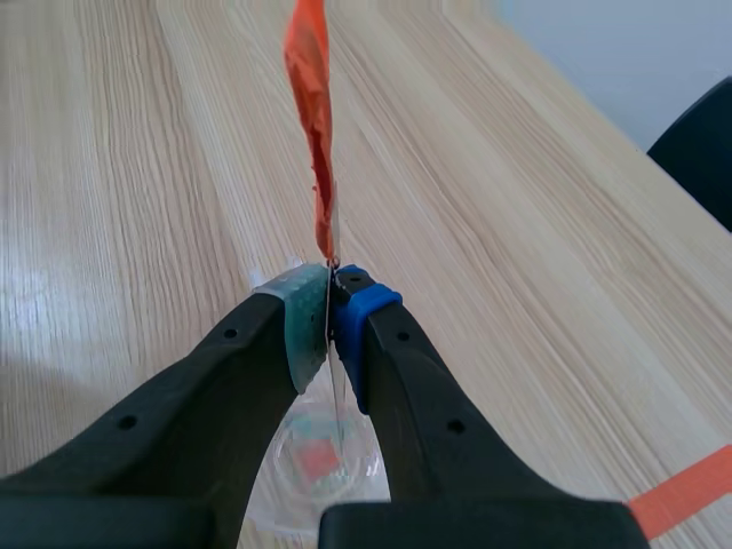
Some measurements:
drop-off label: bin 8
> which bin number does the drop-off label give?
the label says bin 8.
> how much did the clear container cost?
can't tell from the photo
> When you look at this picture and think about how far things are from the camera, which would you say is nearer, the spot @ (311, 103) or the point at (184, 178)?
spot @ (311, 103)
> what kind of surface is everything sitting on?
a light wood-grain tabletop
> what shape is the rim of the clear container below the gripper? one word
round
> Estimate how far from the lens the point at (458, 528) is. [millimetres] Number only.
44
